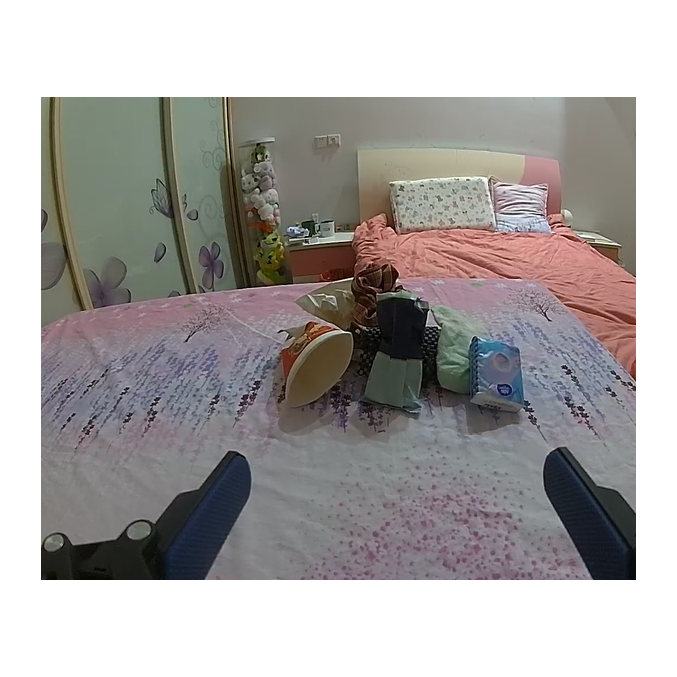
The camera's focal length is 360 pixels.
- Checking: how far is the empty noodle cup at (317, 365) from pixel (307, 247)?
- The distance is about 1910mm.
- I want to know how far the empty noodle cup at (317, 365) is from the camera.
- I'd say 338mm.
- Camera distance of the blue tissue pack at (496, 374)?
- Depth: 306mm.
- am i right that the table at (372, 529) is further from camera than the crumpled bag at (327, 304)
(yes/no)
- no
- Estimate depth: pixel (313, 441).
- About 304mm.
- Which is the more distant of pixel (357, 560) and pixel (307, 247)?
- Pixel (307, 247).
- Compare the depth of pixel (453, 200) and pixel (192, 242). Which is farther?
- Pixel (453, 200) sits farther back.
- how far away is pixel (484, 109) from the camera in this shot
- Depth: 1914mm.
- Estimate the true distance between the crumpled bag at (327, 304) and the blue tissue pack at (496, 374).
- They're about 210mm apart.
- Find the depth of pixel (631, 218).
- Pixel (631, 218) sits about 2115mm away.
